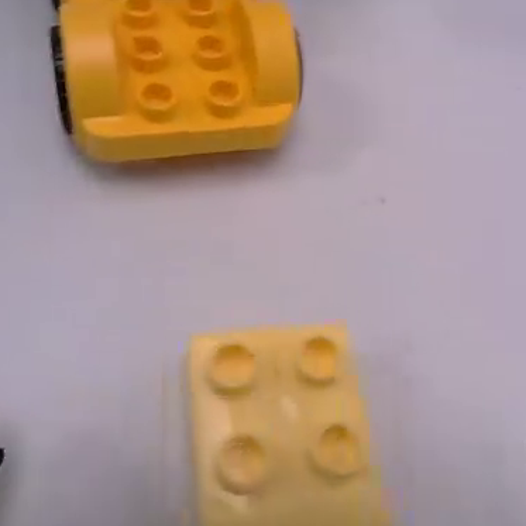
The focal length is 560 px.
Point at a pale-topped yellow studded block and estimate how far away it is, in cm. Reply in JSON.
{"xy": [286, 471], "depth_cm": 9.7}
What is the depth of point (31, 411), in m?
0.113
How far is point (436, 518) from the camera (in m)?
0.115
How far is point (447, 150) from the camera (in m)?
0.170
